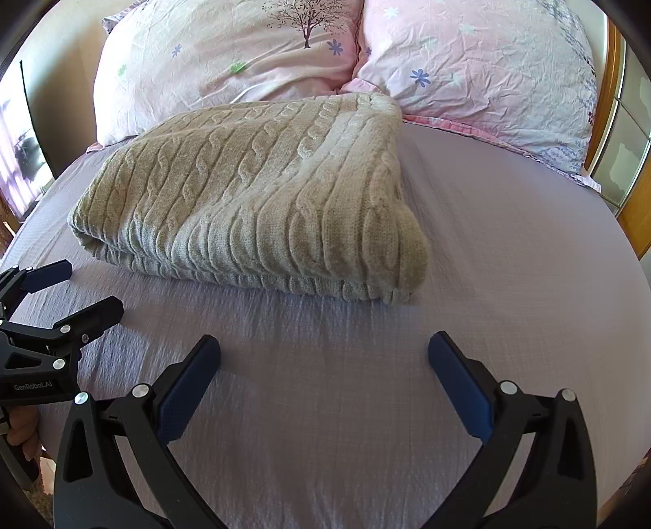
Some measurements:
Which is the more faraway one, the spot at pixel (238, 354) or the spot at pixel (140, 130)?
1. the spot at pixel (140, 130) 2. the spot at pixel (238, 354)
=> 1
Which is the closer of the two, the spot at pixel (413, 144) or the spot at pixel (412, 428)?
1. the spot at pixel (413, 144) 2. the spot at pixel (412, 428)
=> 2
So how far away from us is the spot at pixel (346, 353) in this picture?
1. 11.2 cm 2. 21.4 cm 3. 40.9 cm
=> 1
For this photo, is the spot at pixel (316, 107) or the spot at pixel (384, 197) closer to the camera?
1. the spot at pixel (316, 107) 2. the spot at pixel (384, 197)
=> 2
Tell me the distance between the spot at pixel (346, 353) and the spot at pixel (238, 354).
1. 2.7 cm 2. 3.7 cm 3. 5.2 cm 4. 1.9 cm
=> 3
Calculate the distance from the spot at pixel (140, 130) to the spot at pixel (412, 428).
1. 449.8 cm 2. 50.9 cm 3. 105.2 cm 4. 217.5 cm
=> 2
